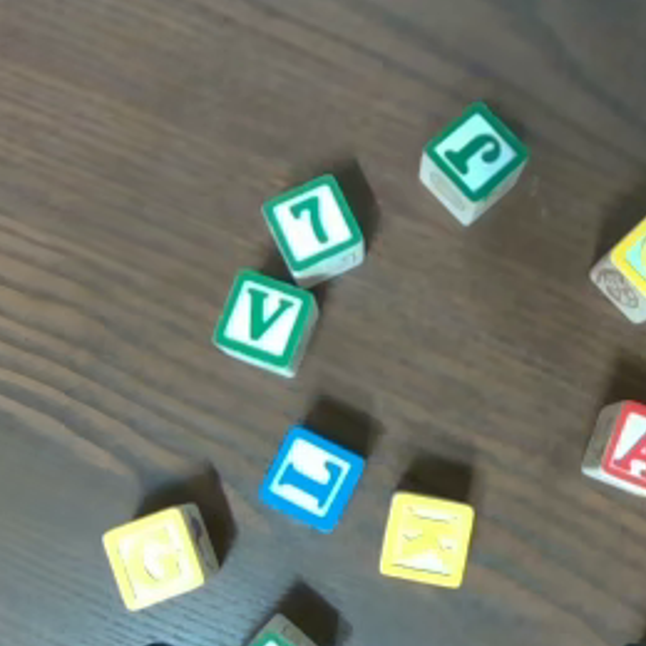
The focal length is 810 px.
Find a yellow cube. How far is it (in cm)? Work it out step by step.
Position in the image: (428, 520)
Edge pixels: (385, 532), (468, 547)
Size in the image = √((468 - 385)² + (547 - 532)²) = 84 px
Physical size ≈ 3.1 cm
Depth = focal length · physical size / size in the image = 810 · 3.1 / 84 = 29.9 cm
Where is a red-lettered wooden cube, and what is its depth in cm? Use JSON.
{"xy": [639, 450], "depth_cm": 29.9}
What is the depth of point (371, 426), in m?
0.328
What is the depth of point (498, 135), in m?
0.307
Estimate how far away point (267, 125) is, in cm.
33.7
